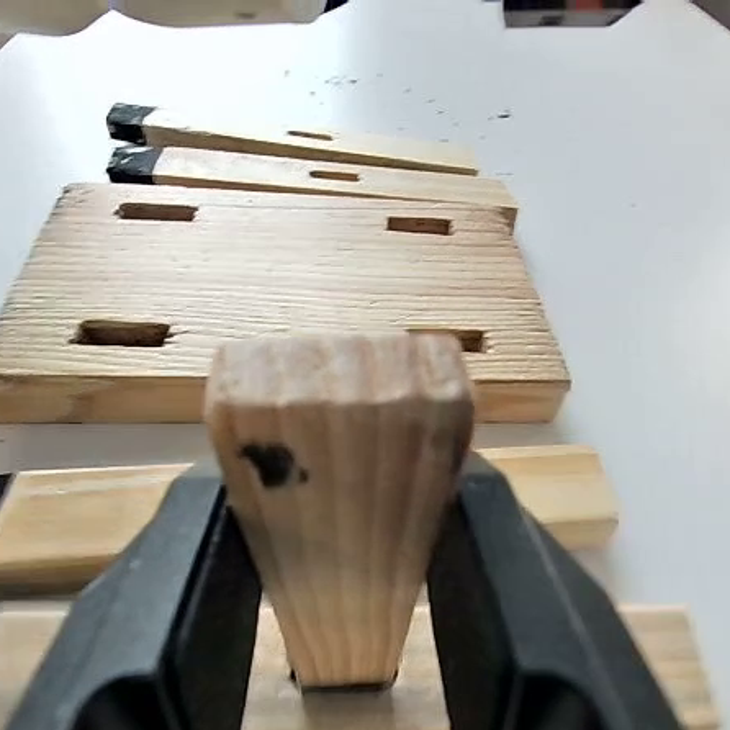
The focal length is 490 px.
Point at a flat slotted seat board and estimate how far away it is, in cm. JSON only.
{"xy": [272, 293], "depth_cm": 19.7}
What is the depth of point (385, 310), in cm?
19.6
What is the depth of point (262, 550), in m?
0.073
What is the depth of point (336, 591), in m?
0.081
